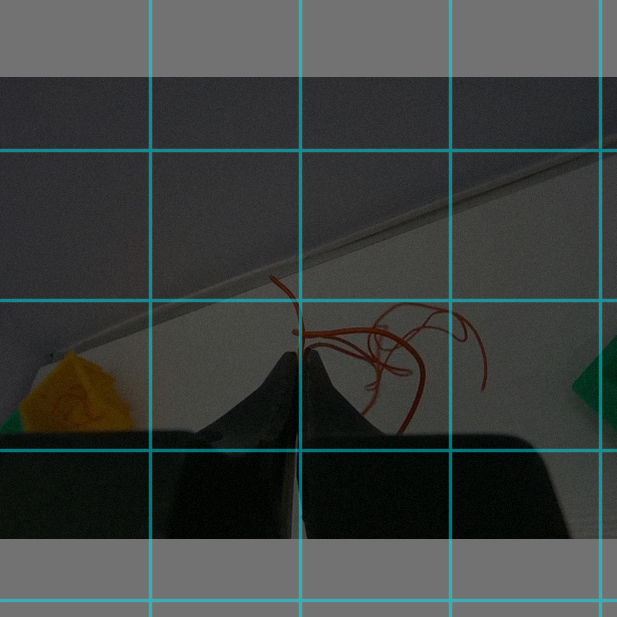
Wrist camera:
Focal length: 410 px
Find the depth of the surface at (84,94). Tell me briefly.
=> 44.6 centimeters.
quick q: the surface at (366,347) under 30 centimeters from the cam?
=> no
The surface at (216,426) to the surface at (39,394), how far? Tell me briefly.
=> Roughly 71.7 centimeters in a straight line.
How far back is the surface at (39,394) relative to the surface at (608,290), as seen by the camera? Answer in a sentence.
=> Depth difference is 25.9 centimeters.
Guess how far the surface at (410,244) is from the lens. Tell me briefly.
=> Looks like 55.2 centimeters.
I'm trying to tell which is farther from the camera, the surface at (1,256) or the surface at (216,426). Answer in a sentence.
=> The surface at (1,256) sits farther back.
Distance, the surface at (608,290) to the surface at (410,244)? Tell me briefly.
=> approx 23.5 centimeters
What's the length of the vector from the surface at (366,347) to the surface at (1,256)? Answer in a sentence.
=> The distance is about 59.7 centimeters.
